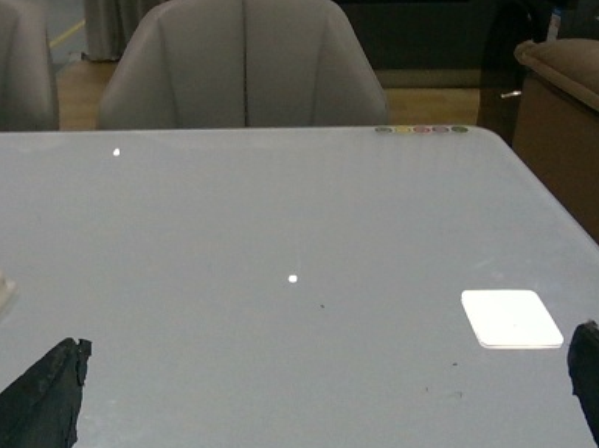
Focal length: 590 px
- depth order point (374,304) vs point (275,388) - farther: Point (374,304).
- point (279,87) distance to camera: 1011 millimeters.
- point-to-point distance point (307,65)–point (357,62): 86 millimeters.
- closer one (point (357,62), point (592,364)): Point (592,364).
